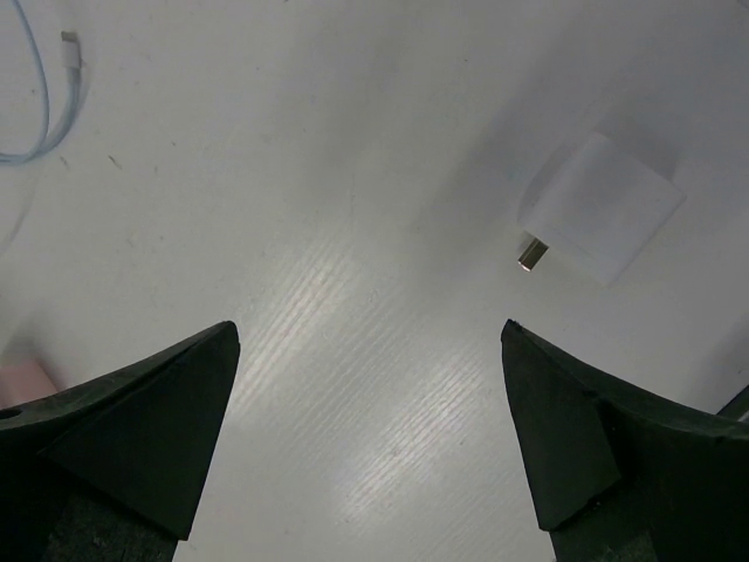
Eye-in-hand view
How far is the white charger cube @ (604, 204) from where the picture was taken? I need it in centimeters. about 22.0 centimeters
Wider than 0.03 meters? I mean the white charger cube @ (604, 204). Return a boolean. true
